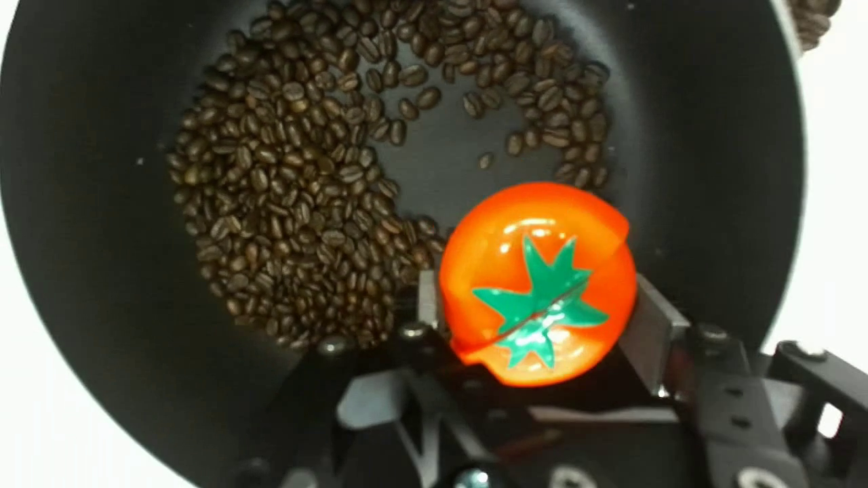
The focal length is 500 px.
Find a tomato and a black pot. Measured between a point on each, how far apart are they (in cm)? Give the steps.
Tomato: pixel (538, 268), depth ≈ 13.8 cm
Black pot: pixel (106, 58), depth ≈ 18.7 cm
Gap across the image ≈ 17.0 cm
Depth gap = 18.7 − 13.8 = 4.9 cm
Distance = √(gap across the image² + depth gap²) = √(17.0² + 4.9²) = 17.7 cm
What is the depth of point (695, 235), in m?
0.194
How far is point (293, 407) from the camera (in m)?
0.095
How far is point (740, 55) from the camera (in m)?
0.143
